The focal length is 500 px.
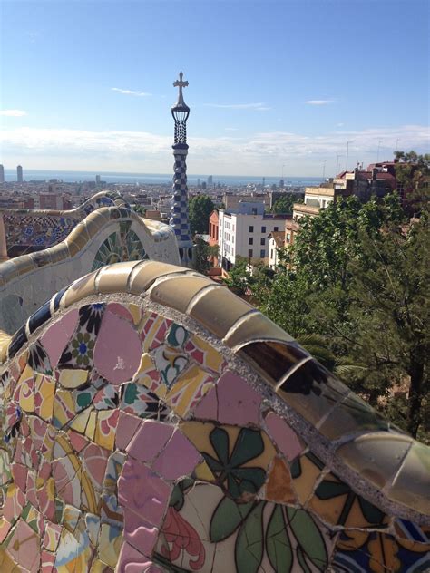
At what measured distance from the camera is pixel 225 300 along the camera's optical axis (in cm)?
193

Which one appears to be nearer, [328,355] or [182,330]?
[182,330]

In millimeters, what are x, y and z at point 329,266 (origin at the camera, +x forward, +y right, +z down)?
(12914, 2985, -531)

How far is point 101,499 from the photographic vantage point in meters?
2.21

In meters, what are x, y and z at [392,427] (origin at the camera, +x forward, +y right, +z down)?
(1.71, 0.61, 0.49)

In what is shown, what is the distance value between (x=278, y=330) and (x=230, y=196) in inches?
1962

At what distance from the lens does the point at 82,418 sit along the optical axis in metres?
2.28

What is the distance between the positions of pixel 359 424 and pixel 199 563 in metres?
0.86

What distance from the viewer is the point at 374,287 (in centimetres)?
781

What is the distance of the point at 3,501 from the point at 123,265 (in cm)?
160

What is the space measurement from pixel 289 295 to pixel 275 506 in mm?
8922

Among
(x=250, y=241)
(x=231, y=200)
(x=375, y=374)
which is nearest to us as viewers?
(x=375, y=374)

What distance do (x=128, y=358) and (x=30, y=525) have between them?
1.21 meters

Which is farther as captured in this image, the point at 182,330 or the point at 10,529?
the point at 10,529

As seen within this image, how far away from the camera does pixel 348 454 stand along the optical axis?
1624 mm

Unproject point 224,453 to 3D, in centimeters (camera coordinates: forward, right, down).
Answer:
(184, 4, 62)

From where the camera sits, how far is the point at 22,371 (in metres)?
2.56

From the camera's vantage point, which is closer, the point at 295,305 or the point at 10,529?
the point at 10,529

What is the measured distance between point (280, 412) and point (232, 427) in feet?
0.68

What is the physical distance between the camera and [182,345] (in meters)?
1.93

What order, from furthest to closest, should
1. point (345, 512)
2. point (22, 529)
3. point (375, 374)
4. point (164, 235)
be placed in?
point (164, 235), point (375, 374), point (22, 529), point (345, 512)

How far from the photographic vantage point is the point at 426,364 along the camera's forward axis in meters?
6.92

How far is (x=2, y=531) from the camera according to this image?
8.86 ft
